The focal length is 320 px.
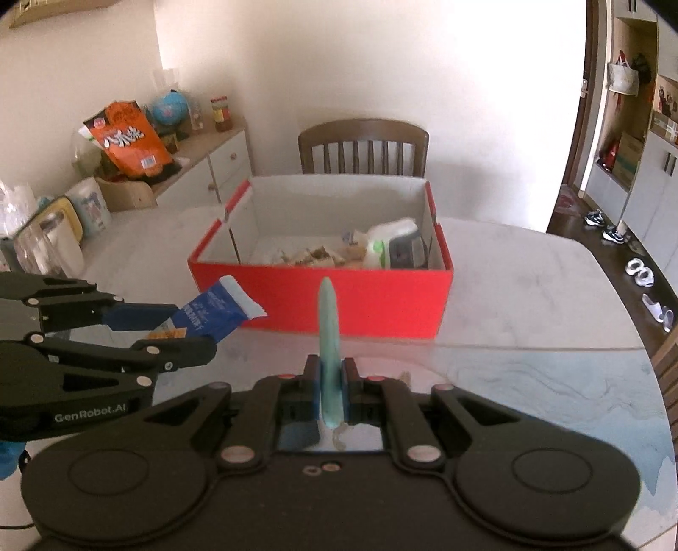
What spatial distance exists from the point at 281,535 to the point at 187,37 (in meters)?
1.41

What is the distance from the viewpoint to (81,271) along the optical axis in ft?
1.65

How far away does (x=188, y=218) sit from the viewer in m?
0.61

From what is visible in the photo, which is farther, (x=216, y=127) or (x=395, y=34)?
(x=216, y=127)

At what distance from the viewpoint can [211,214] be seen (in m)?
0.61

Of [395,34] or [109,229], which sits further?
[395,34]

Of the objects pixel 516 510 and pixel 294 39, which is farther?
pixel 294 39

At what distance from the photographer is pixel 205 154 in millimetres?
867

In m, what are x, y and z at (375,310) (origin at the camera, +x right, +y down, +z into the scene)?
(0.046, 0.022, 0.334)

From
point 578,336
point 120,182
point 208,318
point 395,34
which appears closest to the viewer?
point 208,318

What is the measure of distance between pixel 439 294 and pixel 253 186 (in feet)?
1.09

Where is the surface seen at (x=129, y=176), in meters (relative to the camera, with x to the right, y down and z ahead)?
(-0.542, -0.306, 0.675)

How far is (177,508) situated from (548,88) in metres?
1.33

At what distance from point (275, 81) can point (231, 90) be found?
18.5 cm

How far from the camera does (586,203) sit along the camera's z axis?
7.127 ft

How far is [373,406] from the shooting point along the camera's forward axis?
0.09 m

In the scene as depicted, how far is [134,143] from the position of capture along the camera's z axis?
597 millimetres

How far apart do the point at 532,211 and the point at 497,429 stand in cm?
141.0

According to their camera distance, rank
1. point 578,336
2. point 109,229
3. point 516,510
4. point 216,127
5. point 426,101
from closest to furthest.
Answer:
point 516,510, point 578,336, point 109,229, point 426,101, point 216,127

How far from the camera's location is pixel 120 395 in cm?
9.5

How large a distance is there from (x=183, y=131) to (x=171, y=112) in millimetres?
124

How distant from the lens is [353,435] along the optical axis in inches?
11.25

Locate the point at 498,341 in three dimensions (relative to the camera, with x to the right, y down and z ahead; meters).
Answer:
(0.208, 0.064, 0.353)
